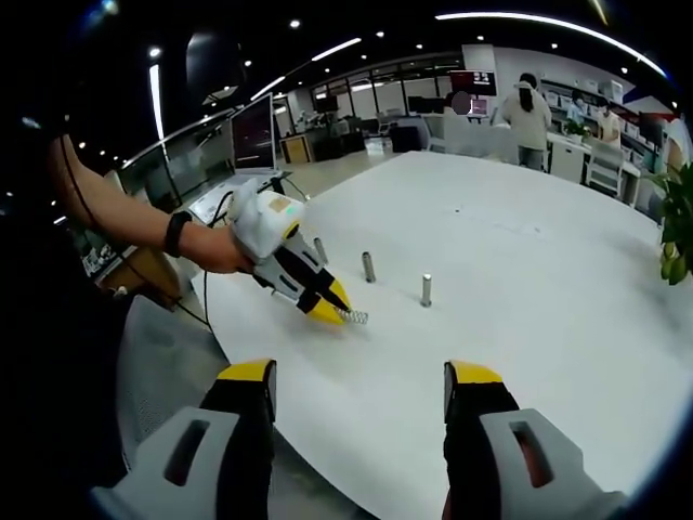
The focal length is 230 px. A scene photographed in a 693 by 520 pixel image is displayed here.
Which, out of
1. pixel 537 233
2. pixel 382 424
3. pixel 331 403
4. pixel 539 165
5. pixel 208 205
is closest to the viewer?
pixel 382 424

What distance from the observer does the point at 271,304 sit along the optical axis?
1.303 feet

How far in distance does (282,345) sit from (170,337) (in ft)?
0.635

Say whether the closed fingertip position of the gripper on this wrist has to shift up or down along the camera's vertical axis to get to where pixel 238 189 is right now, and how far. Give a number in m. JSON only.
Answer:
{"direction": "up", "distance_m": 0.135}

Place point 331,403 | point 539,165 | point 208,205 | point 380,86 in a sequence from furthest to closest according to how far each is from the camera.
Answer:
point 380,86, point 539,165, point 208,205, point 331,403

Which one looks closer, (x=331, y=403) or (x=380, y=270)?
(x=331, y=403)

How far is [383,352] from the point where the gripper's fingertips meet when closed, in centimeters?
17.2

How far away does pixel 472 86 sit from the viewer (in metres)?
2.123

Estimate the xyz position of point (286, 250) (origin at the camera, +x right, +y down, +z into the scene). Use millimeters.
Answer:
(-86, -17, 276)

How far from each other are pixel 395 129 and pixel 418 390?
496.6 cm

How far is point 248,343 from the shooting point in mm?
332

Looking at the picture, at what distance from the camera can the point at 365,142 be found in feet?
16.428

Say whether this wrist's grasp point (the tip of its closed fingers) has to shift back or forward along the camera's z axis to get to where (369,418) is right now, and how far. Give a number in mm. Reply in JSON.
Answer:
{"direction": "forward", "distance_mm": 92}

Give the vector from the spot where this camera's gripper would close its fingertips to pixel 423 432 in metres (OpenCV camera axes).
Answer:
(0.070, 0.120, 0.065)

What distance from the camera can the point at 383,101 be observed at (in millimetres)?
4743

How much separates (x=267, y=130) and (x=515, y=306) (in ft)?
2.270

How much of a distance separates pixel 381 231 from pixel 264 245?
341 millimetres

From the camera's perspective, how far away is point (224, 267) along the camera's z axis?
0.252m

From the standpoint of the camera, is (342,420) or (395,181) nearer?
(342,420)

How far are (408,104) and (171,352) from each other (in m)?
5.750

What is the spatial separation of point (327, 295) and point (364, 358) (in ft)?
0.316

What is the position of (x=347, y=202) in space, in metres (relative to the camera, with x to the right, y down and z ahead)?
(-0.026, -0.194, 0.693)

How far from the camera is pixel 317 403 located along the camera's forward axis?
0.242 m

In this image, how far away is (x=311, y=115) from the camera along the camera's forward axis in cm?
473.9

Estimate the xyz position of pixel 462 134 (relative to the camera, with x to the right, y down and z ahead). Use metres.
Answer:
(0.612, -0.739, 1.052)

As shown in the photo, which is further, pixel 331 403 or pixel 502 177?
pixel 502 177

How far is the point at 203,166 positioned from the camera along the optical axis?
15.127ft
